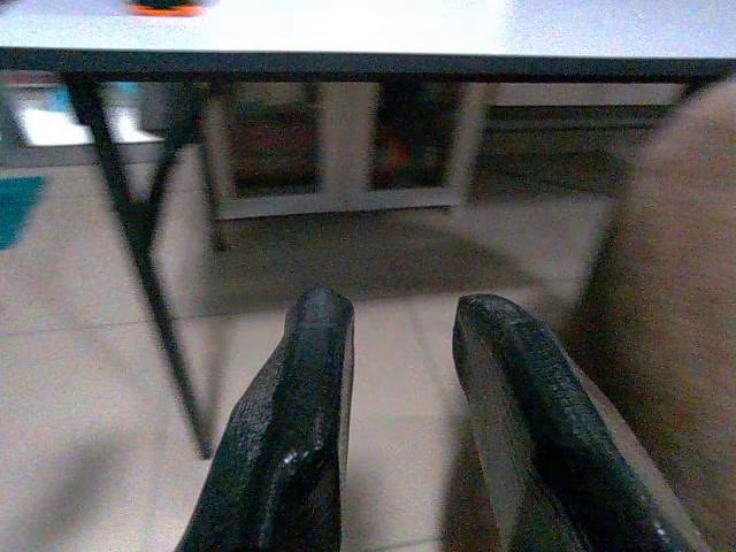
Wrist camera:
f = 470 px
[request] From where this photo was taken, how far away is pixel [504, 351]?
[A] 1.8 inches
[B] 1.1 inches
[C] 0.7 inches
[D] 2.9 inches
[reply] [D] 2.9 inches
[request] So how far away from us is pixel [123, 450] in this picture?
[A] 85.0 inches
[B] 52.0 inches
[C] 19.5 inches
[D] 31.8 inches
[reply] [D] 31.8 inches
[request] how far between pixel [435, 473] and pixel [152, 443]
[A] 31.5 inches
[B] 12.3 inches
[C] 50.4 inches
[D] 19.7 inches
[reply] [D] 19.7 inches
[request] which one closer to camera, pixel [452, 177] or pixel [209, 190]?
[A] pixel [209, 190]
[B] pixel [452, 177]
[reply] [A] pixel [209, 190]
